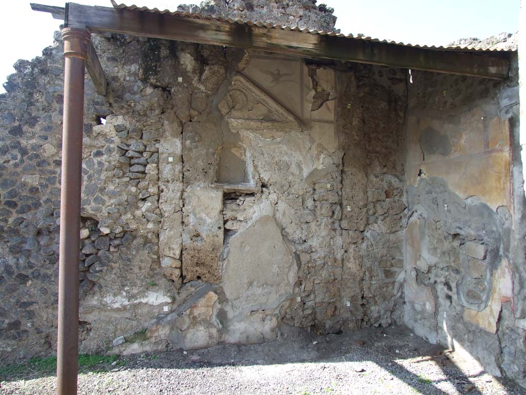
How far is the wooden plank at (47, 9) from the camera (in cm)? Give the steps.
Edges: (31, 8), (64, 13)
Actual span ≈ 33.2 cm
Span in the image = √((64 - 31)² + (13 - 8)²) = 33 px
Focal length ≈ 370 px
Distance = focal length × actual span / span in the image = 370 × 33.2 / 33 = 372.2 cm
